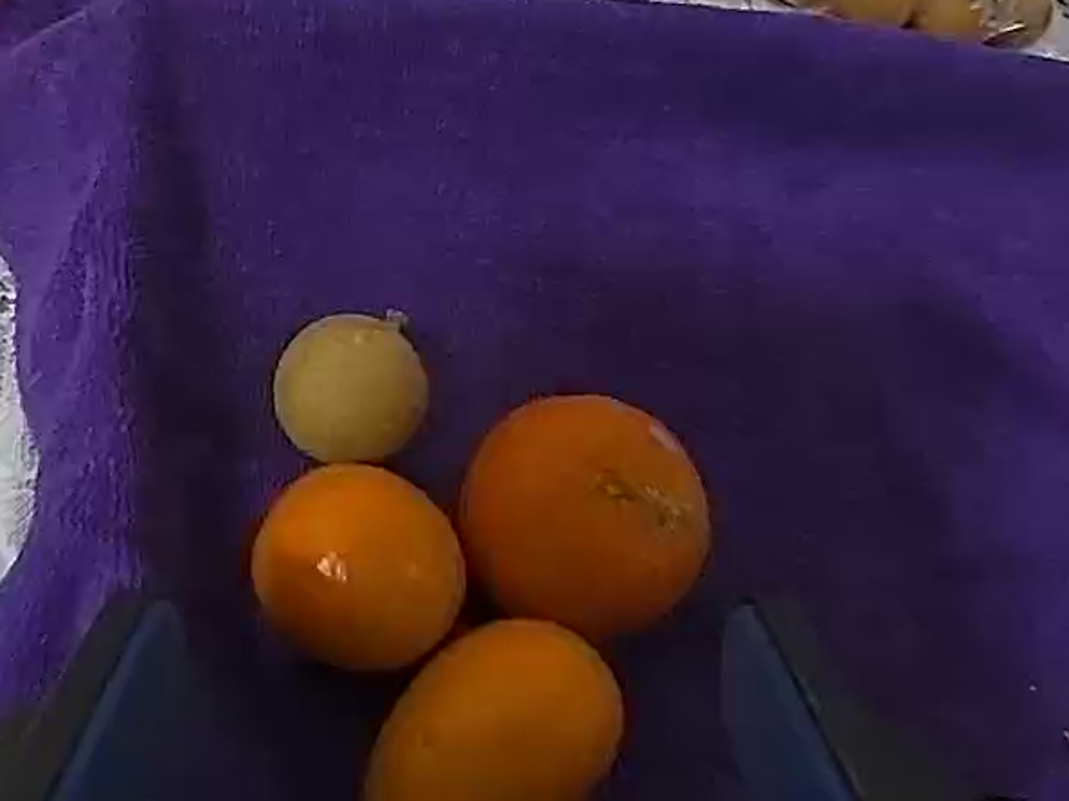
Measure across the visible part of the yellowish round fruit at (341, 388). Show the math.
Real size ~ 2.6 cm
Edges: (272, 388), (429, 388)
Apparent size = 429 - 272 = 157 px
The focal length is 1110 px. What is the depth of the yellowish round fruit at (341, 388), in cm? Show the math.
Depth = focal length * real size / apparent size = 1110 * 2.6 / 157 = 18.4 cm
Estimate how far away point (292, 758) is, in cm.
16.2
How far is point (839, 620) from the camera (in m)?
0.200
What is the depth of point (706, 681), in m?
0.188
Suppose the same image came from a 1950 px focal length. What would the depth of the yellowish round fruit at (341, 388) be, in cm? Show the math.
Depth = focal length * real size / apparent size = 1950 * 2.6 / 157 = 32.3 cm
